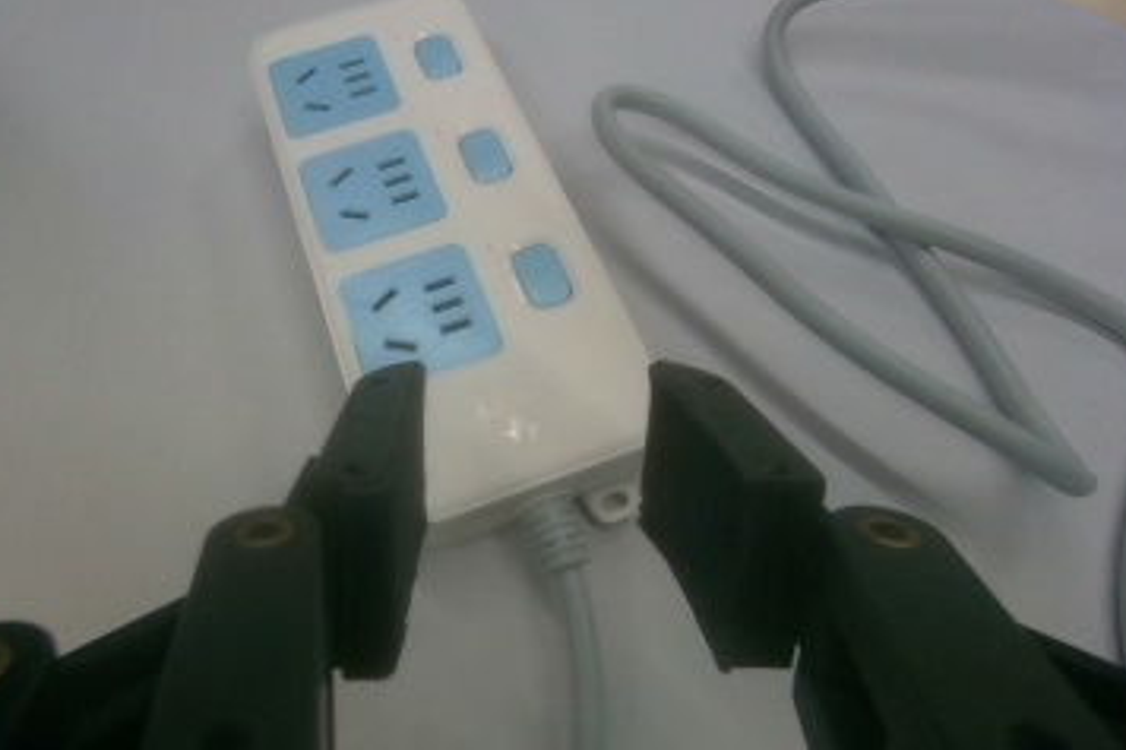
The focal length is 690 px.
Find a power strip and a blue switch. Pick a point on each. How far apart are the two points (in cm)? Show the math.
Power strip: pixel (460, 280), depth: about 17.5 cm
Blue switch: pixel (539, 270), depth: about 17.5 cm
Gap across the image: about 2.0 cm
Depth gap = 17.5 - 17.5 = 0.0 cm
Straight-line distance = sqrt(gap across the image^2 + depth gap^2) = sqrt(2.0^2 + 0.0^2) = 2.0 cm
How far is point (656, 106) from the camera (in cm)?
21.2
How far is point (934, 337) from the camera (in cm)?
19.5
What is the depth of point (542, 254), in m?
0.177
